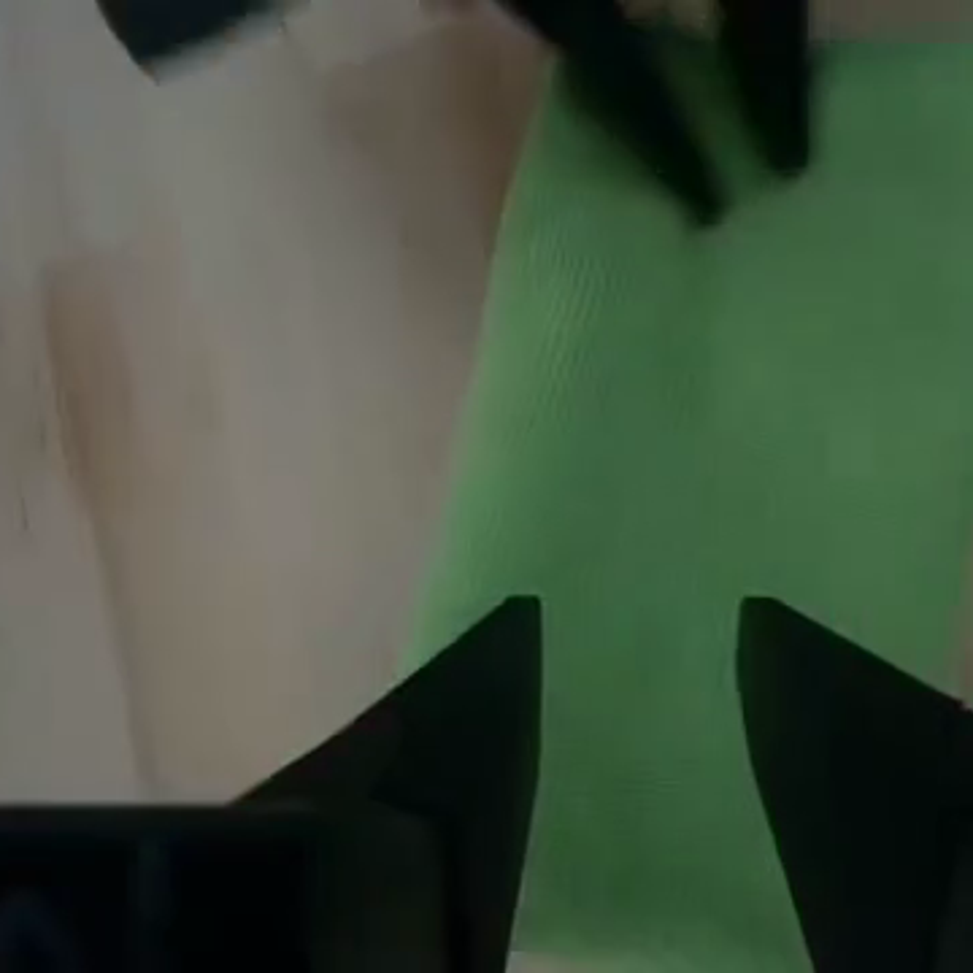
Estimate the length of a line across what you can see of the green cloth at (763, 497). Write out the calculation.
Physical size ≈ 11.5 cm
Edge pixels: (463, 435), (969, 541)
Apparent size = √((969 - 463)² + (541 - 435)²) = 517 px
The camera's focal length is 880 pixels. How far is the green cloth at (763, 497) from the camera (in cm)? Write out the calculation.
Depth = focal length × physical size / apparent size = 880 × 11.5 / 517 = 19.6 cm
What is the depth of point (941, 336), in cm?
19.2
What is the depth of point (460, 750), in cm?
6.7
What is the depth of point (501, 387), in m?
0.20
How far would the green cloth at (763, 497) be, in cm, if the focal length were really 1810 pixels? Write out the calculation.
Depth = focal length × physical size / apparent size = 1810 × 11.5 / 517 = 40.3 cm
